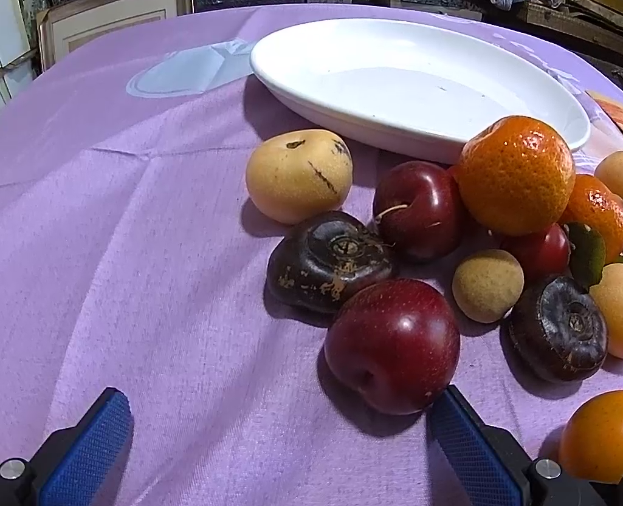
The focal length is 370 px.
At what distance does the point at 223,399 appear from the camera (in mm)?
115

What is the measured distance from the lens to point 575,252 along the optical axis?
0.422ft

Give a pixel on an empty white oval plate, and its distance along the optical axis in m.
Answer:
(420, 89), 0.268 m

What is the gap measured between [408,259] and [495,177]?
0.159ft

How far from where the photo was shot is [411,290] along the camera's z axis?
105mm

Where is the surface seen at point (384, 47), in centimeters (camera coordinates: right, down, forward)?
(7.4, -20.2, 32.1)

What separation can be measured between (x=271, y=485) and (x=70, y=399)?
82 millimetres

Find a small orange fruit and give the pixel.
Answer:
[611,435]

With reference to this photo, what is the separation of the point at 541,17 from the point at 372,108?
127.6 cm

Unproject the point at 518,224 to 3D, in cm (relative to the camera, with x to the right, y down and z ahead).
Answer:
(7.4, -1.1, 11.8)

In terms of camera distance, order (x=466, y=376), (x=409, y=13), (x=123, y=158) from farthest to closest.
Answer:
(x=409, y=13)
(x=123, y=158)
(x=466, y=376)

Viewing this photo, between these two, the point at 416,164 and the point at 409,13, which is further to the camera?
the point at 409,13

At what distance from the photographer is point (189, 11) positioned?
104.6cm

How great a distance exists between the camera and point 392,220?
0.139m

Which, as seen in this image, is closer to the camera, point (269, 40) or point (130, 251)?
point (130, 251)

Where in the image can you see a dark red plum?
[393, 344]

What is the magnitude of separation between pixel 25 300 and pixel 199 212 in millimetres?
100

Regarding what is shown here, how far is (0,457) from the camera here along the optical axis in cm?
9.0

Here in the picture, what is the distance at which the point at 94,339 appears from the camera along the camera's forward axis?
12.8 centimetres

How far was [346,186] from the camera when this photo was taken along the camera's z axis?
154mm
